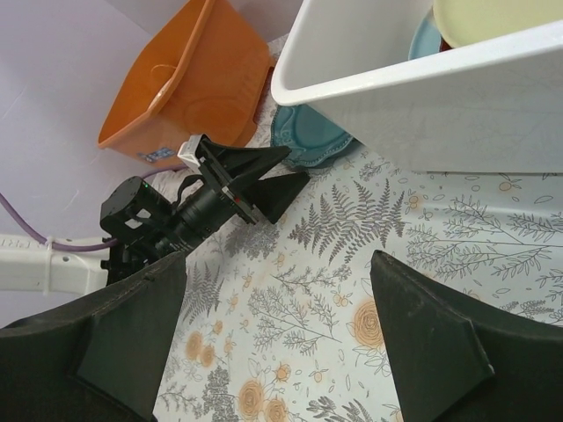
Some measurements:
Sideways move to line up with the blue plate at x=313, y=138, please.
Answer:
Best guess: 4.3 centimeters right.
What's the left-right separation from the fingertips to the yellow textured plate at x=466, y=22?
Answer:
Roughly 12.5 centimeters right.
Looking at the gripper, is the white plastic bin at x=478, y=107 off to its left or its right?
Answer:
Right, that's it.
Compute the distance along the gripper's forward axis from the finger tips to the yellow textured plate at x=466, y=22.
Answer:
The yellow textured plate at x=466, y=22: 16.6 centimeters.
would 4 centimeters of forward travel leave the gripper short of the white plastic bin
True or false?
Answer:
true
would 60 centimeters of forward travel leave the gripper short of the blue plate at x=313, y=138
True or false?
Answer:
false
